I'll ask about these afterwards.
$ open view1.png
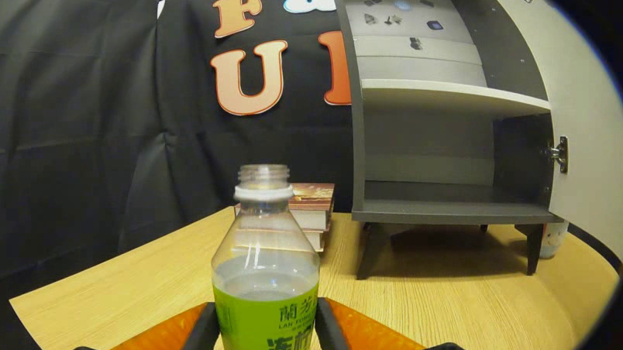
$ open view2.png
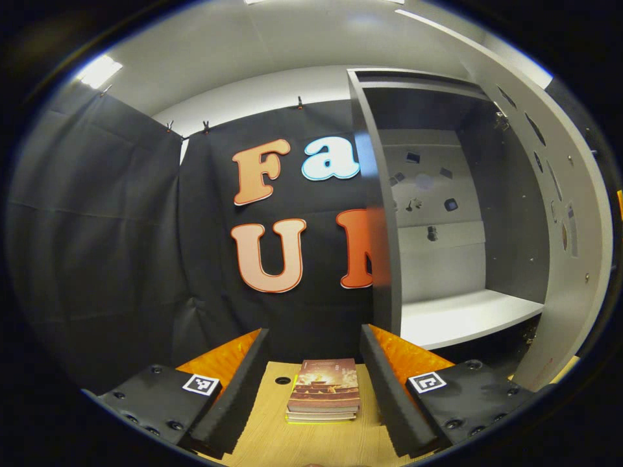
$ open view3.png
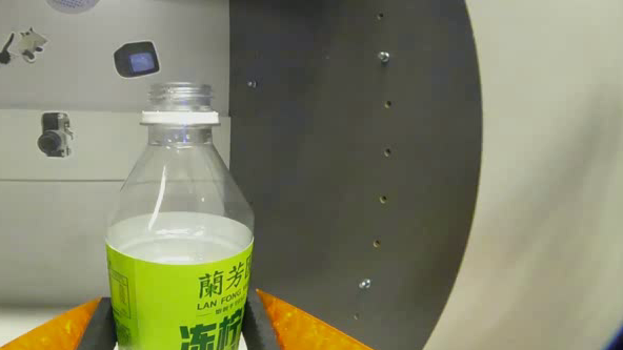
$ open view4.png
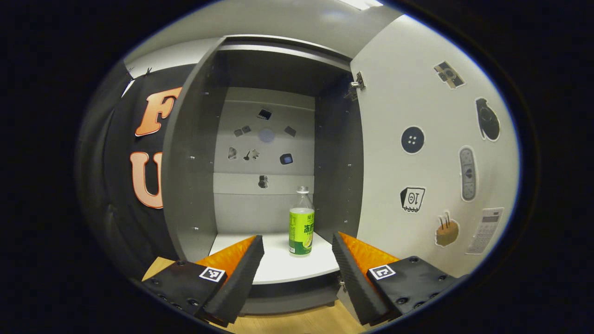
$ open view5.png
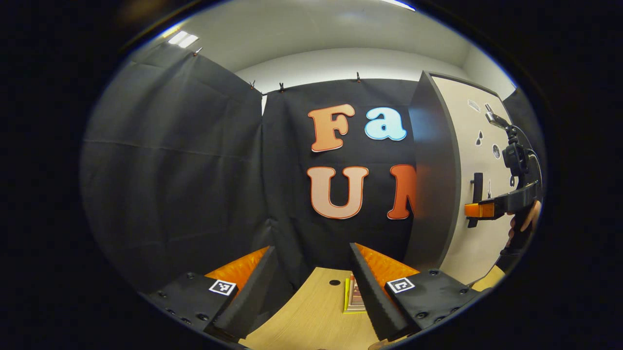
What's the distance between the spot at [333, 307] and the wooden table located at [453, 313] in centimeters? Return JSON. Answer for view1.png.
{"value_cm": 28.7}
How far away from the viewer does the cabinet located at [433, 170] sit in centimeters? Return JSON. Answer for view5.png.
{"value_cm": 38.9}
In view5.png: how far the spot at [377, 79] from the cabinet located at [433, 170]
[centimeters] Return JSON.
{"value_cm": 83.2}
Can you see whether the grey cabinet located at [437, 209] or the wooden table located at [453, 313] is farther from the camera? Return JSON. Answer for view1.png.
{"value": "grey cabinet"}
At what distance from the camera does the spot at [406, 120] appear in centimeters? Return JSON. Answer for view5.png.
{"value_cm": 70.9}
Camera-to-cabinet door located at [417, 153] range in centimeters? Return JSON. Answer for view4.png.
{"value_cm": 17.5}
